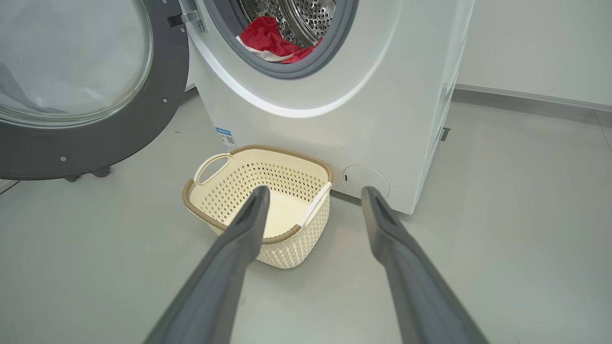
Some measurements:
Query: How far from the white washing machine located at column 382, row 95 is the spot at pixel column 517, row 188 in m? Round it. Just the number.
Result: 0.44
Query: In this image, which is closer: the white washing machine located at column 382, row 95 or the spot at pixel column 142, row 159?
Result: white washing machine located at column 382, row 95
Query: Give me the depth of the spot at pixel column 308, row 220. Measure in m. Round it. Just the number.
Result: 0.37
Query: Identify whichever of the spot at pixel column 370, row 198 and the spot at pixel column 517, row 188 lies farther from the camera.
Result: spot at pixel column 517, row 188
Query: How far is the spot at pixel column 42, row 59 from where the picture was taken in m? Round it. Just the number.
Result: 0.31
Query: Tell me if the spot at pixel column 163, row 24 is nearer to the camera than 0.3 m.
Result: No
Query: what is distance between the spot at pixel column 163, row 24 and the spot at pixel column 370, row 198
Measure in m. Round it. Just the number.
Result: 0.49
